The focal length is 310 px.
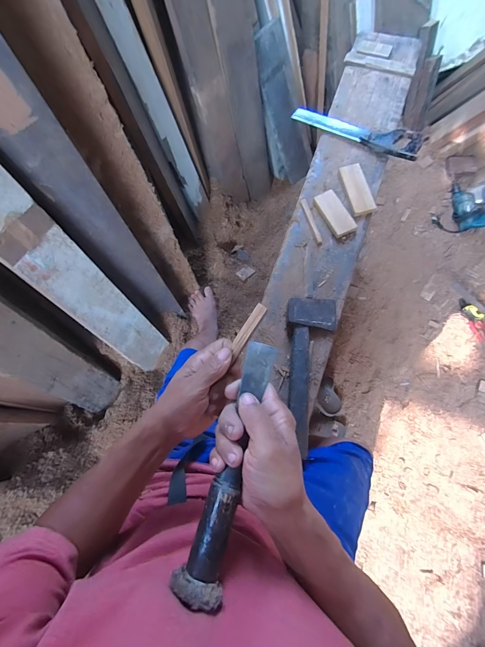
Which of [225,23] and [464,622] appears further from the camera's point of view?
[464,622]

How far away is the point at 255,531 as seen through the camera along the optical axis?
34.9 cm

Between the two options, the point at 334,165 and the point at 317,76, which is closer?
the point at 334,165

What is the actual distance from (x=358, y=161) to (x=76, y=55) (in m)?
0.65

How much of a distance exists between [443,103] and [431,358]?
45.96 inches

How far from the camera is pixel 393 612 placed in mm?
316

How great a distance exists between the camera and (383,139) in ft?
2.58

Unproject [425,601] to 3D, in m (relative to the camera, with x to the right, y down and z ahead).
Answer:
(0.615, 0.935, 1.047)

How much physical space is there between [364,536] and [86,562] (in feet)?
3.67

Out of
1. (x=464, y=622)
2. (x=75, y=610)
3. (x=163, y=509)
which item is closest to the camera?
(x=75, y=610)

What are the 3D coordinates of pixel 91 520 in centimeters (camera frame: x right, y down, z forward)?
(-16.8, 22.0, 34.7)

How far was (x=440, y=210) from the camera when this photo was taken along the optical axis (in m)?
1.38

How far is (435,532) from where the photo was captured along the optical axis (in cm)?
108.7

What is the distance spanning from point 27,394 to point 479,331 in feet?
5.22

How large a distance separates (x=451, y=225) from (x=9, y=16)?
61.49 inches

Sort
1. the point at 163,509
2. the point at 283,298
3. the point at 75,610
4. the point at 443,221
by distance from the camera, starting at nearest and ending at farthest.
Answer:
the point at 75,610 < the point at 163,509 < the point at 283,298 < the point at 443,221

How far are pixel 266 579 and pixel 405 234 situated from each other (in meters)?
1.44

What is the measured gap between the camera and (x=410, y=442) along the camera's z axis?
1.18m

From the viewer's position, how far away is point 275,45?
1017 millimetres

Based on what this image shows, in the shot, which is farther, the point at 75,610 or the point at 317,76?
the point at 317,76

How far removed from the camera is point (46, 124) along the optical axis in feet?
1.88

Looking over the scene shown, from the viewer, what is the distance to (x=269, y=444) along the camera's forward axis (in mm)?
280

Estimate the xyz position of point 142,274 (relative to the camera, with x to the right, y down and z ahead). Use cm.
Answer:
(-28.7, -14.2, 89.7)
